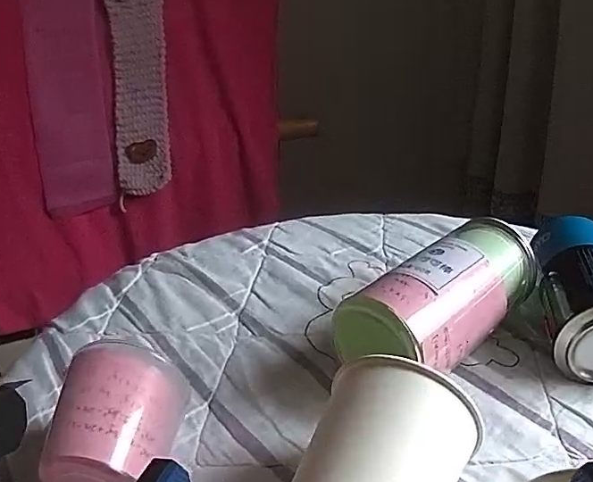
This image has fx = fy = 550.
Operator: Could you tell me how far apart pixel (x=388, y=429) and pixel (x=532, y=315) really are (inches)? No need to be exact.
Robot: About 8 inches
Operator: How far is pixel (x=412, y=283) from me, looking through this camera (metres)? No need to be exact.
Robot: About 0.29 metres
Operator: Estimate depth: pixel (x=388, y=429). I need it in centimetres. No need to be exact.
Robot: About 20 centimetres
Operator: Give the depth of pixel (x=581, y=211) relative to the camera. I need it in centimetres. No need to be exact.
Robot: About 100 centimetres
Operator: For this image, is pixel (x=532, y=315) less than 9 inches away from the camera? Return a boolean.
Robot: False
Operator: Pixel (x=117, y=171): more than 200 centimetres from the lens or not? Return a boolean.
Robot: False
